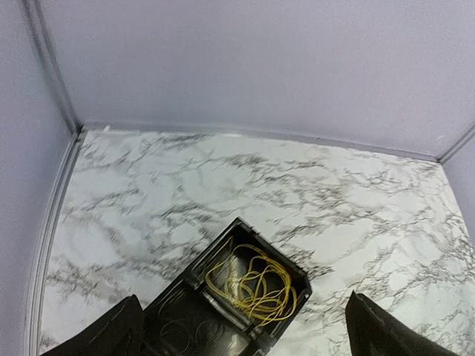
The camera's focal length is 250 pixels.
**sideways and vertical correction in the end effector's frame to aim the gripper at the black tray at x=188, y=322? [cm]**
Left by 8.8 cm, down by 26.6 cm

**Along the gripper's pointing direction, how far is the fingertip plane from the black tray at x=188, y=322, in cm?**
16.8 cm

